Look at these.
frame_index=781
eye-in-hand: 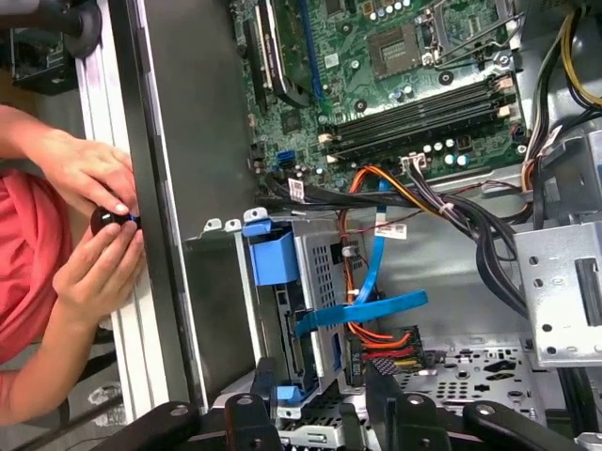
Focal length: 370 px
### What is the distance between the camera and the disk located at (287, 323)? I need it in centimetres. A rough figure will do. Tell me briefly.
Somewhere near 23 centimeters.

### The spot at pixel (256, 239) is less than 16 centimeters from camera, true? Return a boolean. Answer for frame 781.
false

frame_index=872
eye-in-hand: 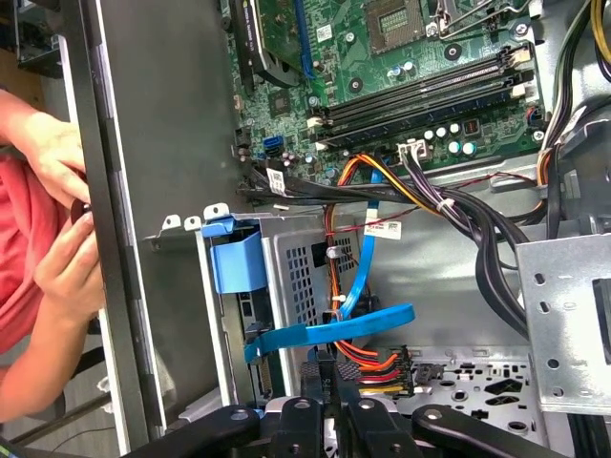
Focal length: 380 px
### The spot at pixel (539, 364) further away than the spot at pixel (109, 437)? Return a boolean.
false

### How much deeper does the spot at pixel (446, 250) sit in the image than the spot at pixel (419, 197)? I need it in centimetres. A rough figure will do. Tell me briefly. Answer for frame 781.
About 6 centimeters.

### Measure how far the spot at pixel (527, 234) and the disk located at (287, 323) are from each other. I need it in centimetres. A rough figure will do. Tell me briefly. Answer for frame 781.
About 14 centimeters.

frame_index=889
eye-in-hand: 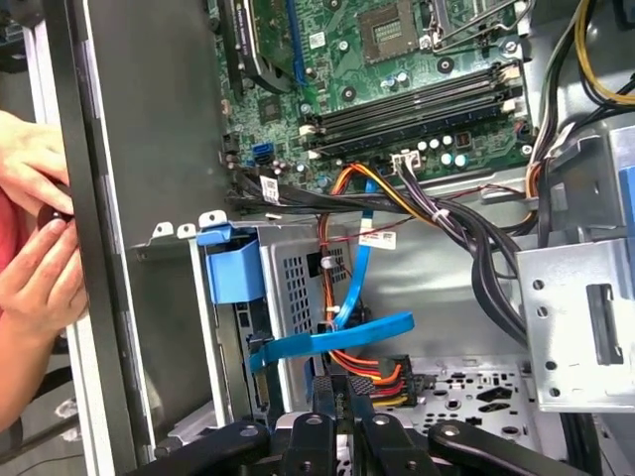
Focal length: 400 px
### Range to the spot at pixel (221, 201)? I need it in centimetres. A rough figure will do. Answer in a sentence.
It's 34 centimeters away.

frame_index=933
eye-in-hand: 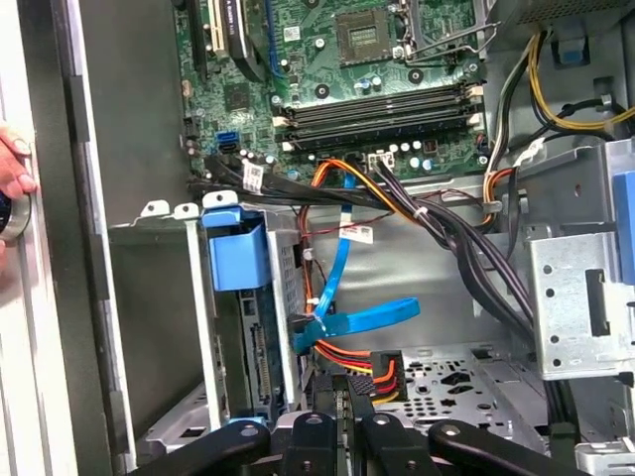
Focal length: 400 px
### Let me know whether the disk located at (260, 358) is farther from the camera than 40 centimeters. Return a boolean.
false

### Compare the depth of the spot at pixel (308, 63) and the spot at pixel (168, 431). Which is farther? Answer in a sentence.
The spot at pixel (308, 63) lies farther out.

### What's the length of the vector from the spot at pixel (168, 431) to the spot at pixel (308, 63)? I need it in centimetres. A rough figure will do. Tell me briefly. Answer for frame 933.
Roughly 28 centimeters.

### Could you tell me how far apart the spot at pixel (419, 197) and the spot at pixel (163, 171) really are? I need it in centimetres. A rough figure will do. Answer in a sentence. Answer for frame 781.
It comes to 18 centimeters.

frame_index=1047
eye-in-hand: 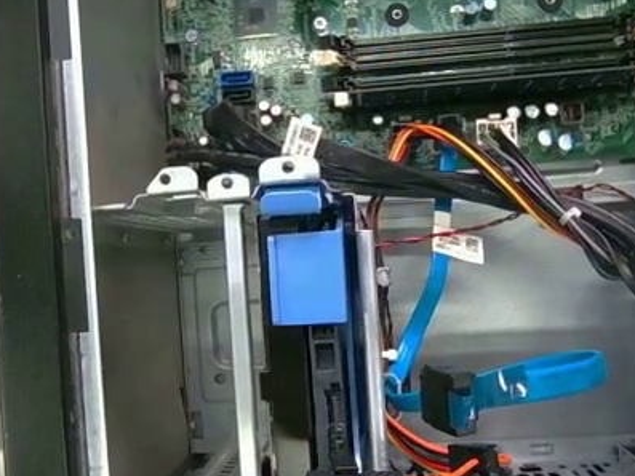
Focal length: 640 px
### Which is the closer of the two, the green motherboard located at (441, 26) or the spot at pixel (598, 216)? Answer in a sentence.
Pretty sure it's the spot at pixel (598, 216).

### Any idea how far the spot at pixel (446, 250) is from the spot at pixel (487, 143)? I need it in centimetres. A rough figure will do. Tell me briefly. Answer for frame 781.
Best guess: 10 centimeters.

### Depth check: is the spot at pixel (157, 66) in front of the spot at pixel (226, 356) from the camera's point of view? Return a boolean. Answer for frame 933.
false

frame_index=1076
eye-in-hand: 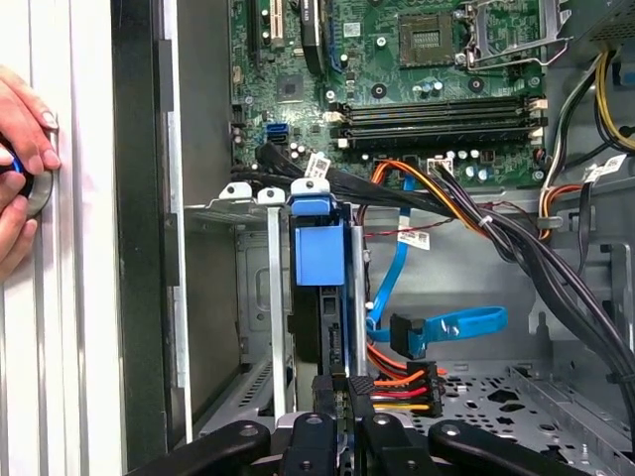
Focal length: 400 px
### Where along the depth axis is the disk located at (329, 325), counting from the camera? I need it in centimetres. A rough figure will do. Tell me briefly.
Looks like 18 centimeters.

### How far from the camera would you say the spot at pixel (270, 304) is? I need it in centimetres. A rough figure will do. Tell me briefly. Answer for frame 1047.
Somewhere near 18 centimeters.

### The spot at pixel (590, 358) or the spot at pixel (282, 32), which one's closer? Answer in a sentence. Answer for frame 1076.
That would be the spot at pixel (590, 358).

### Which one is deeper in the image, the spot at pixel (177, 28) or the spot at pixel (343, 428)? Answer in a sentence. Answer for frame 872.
The spot at pixel (177, 28) is the more distant one.

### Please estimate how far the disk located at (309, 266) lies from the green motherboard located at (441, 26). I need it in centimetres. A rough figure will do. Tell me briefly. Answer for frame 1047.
~19 centimeters

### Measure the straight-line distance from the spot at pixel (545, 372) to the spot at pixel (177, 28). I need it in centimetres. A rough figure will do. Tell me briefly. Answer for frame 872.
approx 33 centimeters

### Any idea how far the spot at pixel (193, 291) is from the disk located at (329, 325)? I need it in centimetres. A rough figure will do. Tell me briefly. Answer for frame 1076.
roughly 9 centimeters

